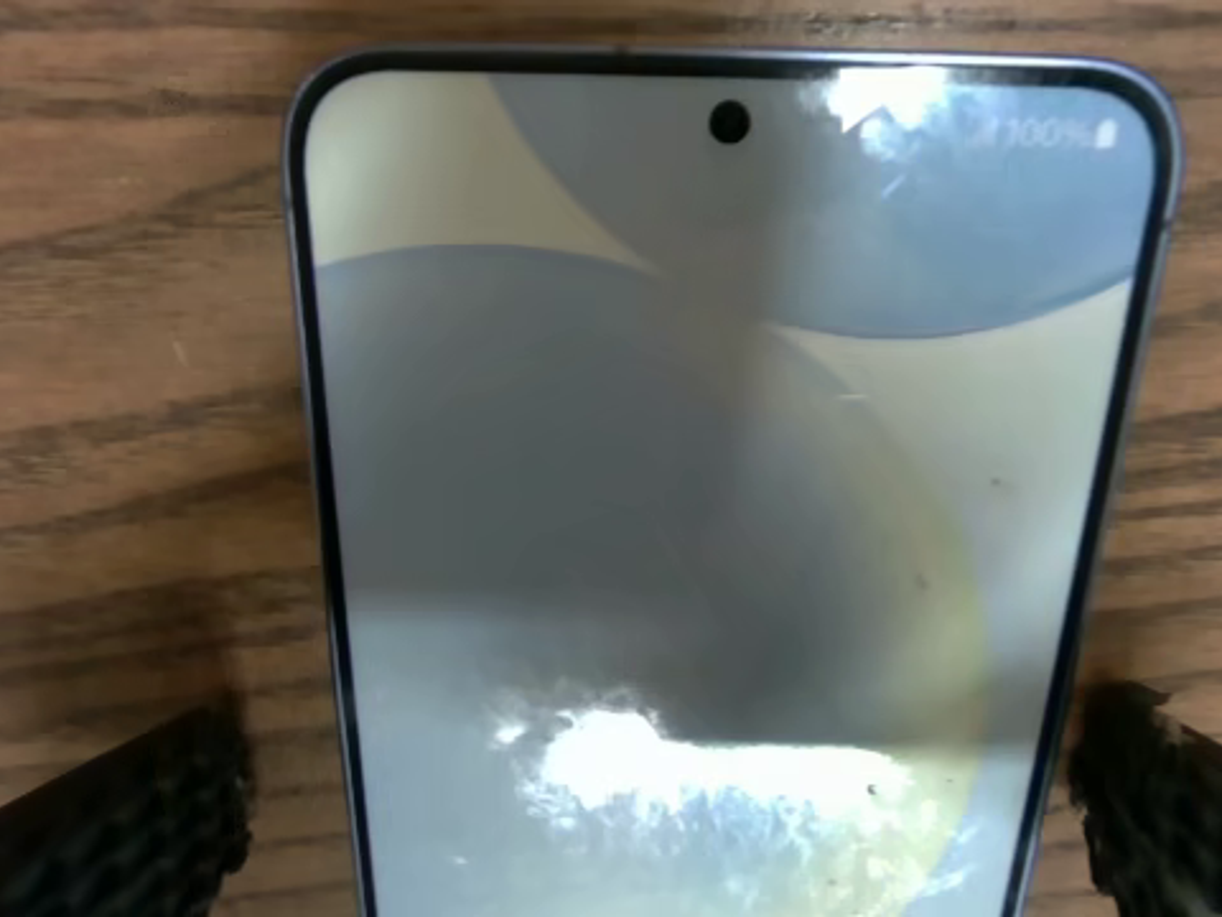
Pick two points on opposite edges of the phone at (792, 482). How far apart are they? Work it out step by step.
True size ~ 7.6 cm
Edges: (316, 482), (1111, 482)
Size in pixels = 1111 - 316 = 795 px
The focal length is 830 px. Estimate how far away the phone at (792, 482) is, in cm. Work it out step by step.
Depth = focal length * true size / size in pixels = 830 * 7.6 / 795 = 7.9 cm
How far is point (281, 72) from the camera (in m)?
0.07
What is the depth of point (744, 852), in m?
0.09
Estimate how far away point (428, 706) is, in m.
0.09
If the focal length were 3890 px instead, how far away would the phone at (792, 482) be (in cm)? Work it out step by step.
Depth = focal length * true size / size in pixels = 3890 * 7.6 / 795 = 37.2 cm
